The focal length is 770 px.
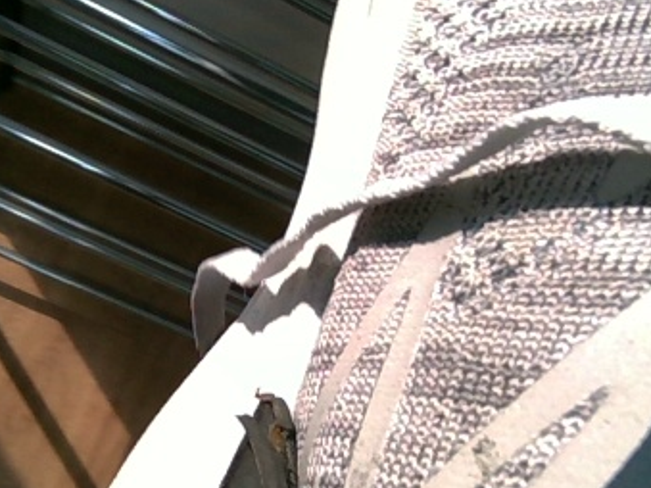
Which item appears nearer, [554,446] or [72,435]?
[554,446]

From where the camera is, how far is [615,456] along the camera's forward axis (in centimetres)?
6.4

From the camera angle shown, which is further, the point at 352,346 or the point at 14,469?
the point at 14,469

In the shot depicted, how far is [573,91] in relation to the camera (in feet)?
0.293

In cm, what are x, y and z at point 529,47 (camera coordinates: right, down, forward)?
(2.5, -2.4, 9.8)

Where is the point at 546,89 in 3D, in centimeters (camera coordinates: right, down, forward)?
(2.5, -1.8, 9.2)

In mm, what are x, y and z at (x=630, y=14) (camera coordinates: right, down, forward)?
(34, -26, 92)

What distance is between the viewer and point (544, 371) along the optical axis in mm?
72

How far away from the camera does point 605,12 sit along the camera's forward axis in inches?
3.71

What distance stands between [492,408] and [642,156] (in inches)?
1.11

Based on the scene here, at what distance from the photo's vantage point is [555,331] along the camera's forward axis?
74 millimetres

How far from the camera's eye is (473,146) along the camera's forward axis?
0.091 meters

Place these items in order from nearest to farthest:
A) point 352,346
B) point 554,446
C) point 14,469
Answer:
point 554,446 → point 352,346 → point 14,469

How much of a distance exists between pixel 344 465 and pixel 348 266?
0.098 feet

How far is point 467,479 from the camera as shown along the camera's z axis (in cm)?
7.0

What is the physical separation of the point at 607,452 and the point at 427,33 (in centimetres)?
7.2

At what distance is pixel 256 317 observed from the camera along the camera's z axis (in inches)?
4.99

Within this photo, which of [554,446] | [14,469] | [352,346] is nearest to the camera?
[554,446]

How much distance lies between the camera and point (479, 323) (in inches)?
3.10

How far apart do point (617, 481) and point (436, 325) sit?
0.98 inches

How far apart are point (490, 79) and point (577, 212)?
27 millimetres
